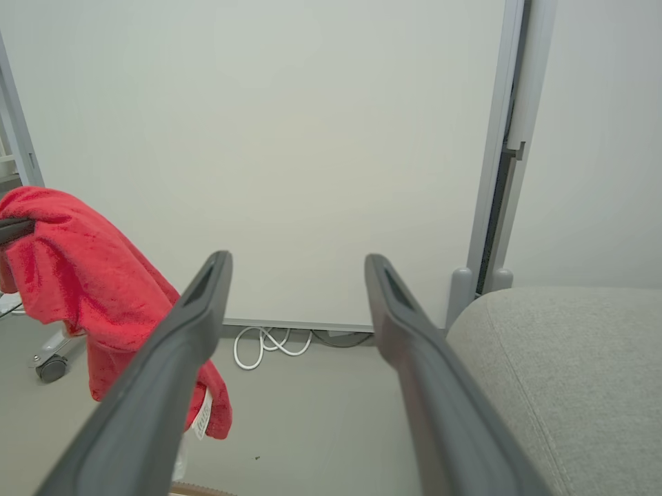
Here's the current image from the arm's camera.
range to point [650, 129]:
602 mm
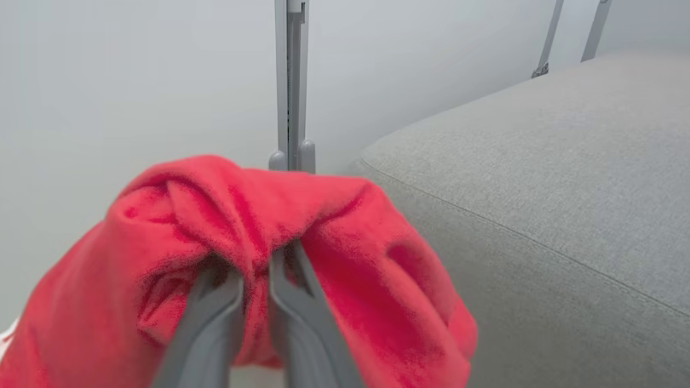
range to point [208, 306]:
70 mm
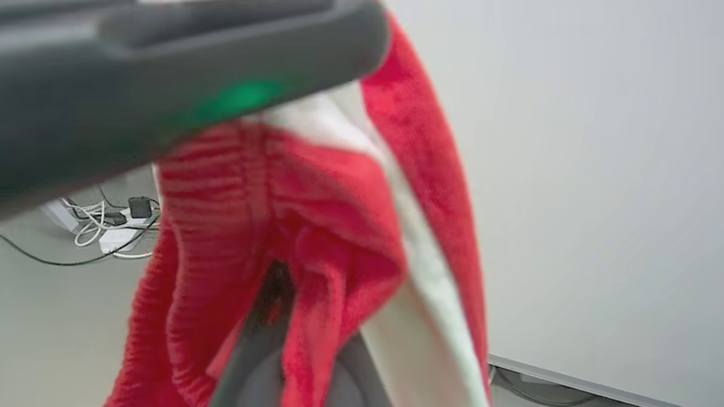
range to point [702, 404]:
629 mm
